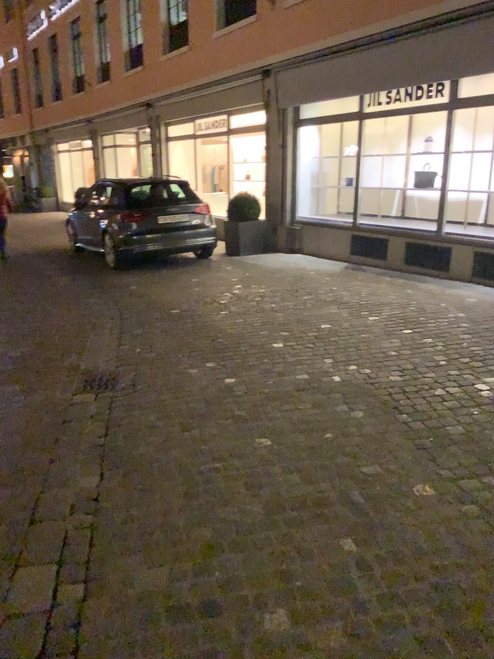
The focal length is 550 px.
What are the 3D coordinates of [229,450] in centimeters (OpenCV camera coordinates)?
(-9, 67, 287)

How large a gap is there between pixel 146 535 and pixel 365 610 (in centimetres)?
90

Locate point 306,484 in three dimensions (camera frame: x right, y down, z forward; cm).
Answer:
(28, 75, 252)

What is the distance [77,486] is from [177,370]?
160 centimetres

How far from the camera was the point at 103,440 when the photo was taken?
3.04m

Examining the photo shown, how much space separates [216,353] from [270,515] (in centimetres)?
226

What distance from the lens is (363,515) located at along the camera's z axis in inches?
90.0

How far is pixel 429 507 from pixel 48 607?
1538 mm

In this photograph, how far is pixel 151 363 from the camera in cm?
428

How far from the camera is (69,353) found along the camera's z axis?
4.56 meters

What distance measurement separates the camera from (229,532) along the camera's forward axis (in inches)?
86.3

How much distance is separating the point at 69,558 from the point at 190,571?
19.0 inches

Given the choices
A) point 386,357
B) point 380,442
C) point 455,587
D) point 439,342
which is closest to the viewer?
point 455,587

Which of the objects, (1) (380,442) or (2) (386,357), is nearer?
(1) (380,442)

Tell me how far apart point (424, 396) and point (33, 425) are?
7.87 feet

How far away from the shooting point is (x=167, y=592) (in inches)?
74.6

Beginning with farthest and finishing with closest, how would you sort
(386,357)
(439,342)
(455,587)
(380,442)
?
(439,342) > (386,357) > (380,442) > (455,587)

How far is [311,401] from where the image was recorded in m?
3.44

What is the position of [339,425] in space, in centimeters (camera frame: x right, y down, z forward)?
(53, 58, 311)

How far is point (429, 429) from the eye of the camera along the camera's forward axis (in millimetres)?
3021

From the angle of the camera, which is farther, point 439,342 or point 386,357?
point 439,342

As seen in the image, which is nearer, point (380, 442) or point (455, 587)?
point (455, 587)

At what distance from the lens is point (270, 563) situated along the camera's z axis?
6.57 ft
